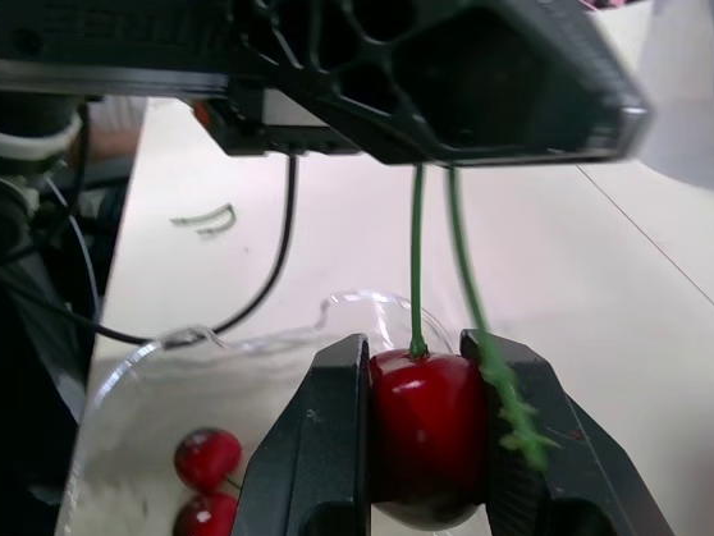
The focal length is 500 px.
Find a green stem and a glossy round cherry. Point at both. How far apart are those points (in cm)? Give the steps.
Green stem: at (417, 351), depth ≈ 8.7 cm
Glossy round cherry: at (429, 418), depth ≈ 7.4 cm
Difference across the image ≈ 0.9 cm
Depth difference = 8.7 − 7.4 = 1.3 cm
Total distance = √(difference across the image² + depth difference²) = √(0.9² + 1.3²) = 1.6 cm
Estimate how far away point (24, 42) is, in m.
0.09
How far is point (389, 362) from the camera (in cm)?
8.5
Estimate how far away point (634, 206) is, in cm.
37.9
